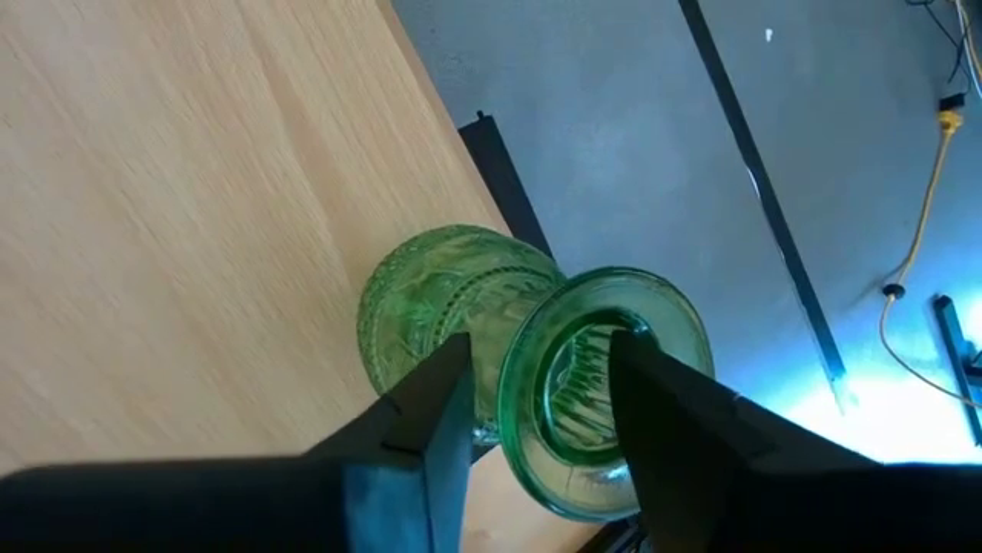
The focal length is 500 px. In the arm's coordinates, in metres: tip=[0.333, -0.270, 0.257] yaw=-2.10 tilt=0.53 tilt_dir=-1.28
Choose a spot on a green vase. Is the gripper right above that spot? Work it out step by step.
Green vase: at (465, 281)
Spot straight below the gripper: (538, 361)
Error right in the image ≈ -0.004 m
Error up in the image ≈ 0.017 m
Image right, in the arm's axes = (cos(yaw), sin(yaw)) = (cos(-2.10), sin(-2.10)) = (-0.505, -0.863)
Image up, in the arm's axes = (-sin(yaw), cos(yaw)) = (0.863, -0.505)
Move = error right * image right + error up * image up = -0.004 * (-0.505, -0.863) + 0.017 * (0.863, -0.505) = (0.017, -0.005) m
New position = tip + move = (0.333, -0.270) + (0.017, -0.005) = (0.350, -0.275) m
Length of the move = sqrt(0.017^2 + (-0.005)^2) = 0.018 m
Lined up (within 0.02 m)? 0.018 < 0.02, so yes
